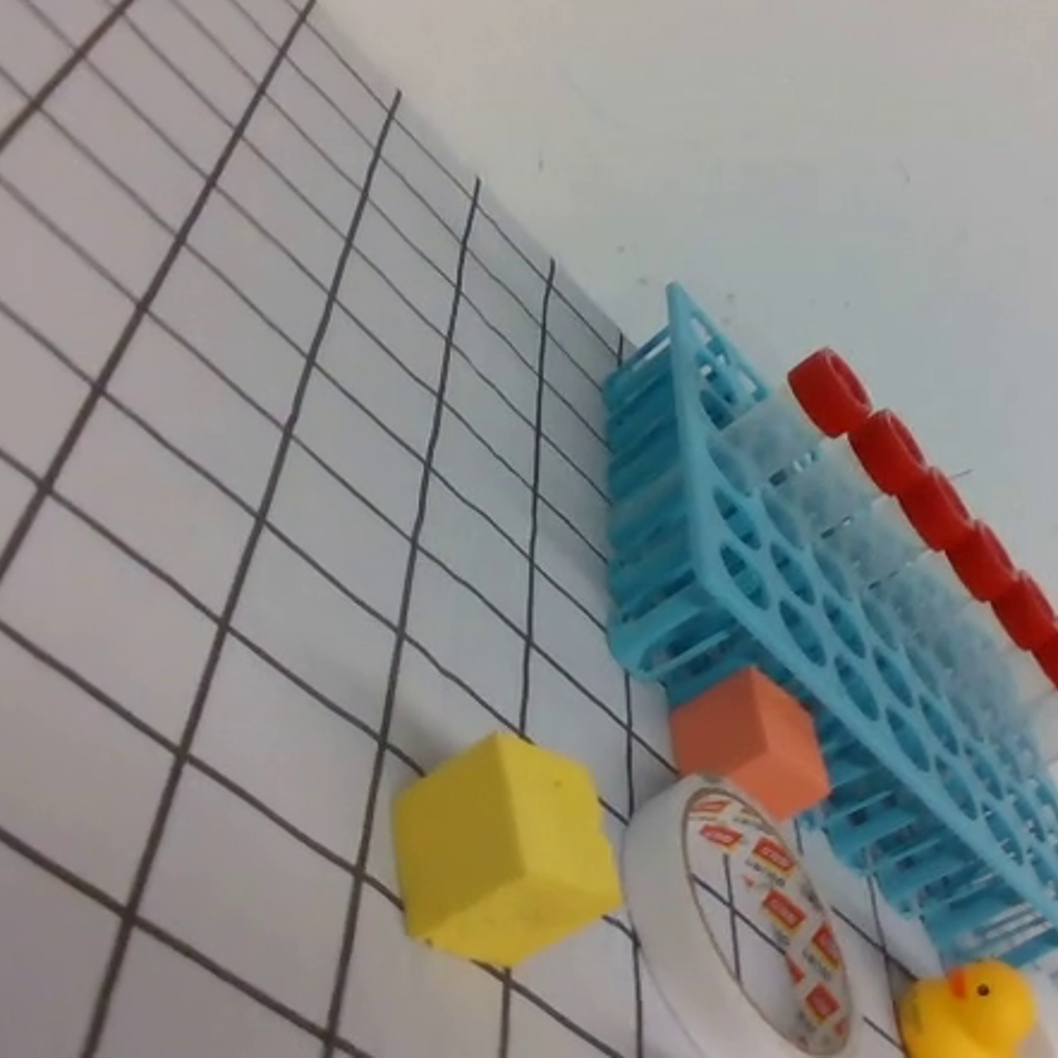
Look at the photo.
(1) Going sideways from the right border of the picture to the red cap near [824, 386], would the path cross the yellow cube near [506, 865]'s horizontal position?
Solution: no
(2) Would the tape roll need a longer hook than the yellow cube near [506, 865] to pull it in to the camera?
Solution: yes
(3) If pixels are streamed from the bottom row upward, does the yellow cube near [506, 865] arrive before the red cap near [824, 386]?
Solution: yes
(4) Pulling the tape roll to centre it in the picture: is the trailing edge its left or right side?
Solution: right
(5) After a 180-degree roll of the camera about its lens axis, is the tape roll pictured to the right or left of the yellow cube near [506, 865]?
Solution: left
(6) First claim: the red cap near [824, 386] is nearer the camera than the yellow cube near [506, 865]. Second claim: the yellow cube near [506, 865] is nearer the camera than the red cap near [824, 386]. Which is true, the first claim or the second claim?
Solution: the second claim
